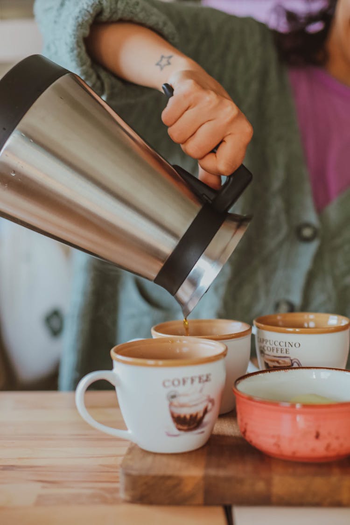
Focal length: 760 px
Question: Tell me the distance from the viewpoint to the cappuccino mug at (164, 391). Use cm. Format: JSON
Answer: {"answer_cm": 60.4}

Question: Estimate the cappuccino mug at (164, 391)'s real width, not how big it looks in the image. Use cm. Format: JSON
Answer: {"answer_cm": 12.2}

